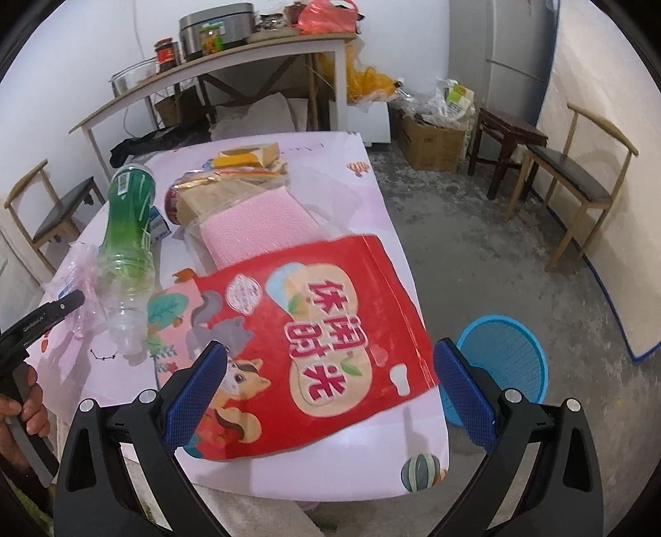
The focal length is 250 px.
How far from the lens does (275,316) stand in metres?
0.164

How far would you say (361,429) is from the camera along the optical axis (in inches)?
5.73

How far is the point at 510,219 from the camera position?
3.284 ft

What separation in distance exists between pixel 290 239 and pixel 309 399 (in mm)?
133

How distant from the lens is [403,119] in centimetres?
131.9

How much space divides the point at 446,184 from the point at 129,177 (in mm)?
1359

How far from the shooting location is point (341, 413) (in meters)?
0.144

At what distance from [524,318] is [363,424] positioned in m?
0.830

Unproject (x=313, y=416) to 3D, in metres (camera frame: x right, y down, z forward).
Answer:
(-0.008, 0.088, 0.140)

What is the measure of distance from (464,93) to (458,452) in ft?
5.934

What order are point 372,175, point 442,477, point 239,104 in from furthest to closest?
point 239,104, point 372,175, point 442,477

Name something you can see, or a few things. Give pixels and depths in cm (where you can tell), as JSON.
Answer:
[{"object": "large red snack bag", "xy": [313, 330], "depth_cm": 16.4}, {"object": "pink cloth", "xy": [255, 223], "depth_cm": 22.4}, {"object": "cluttered side table", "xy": [231, 61]}, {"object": "blue mesh bin", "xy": [503, 363]}]

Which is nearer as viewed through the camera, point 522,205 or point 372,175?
point 372,175

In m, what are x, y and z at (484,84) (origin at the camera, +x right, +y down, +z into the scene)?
(0.967, -1.165, 1.008)

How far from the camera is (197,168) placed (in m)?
0.440

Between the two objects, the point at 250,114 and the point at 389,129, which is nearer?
the point at 250,114

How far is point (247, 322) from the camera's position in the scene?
16.0cm

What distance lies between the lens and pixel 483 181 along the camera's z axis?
1.222m
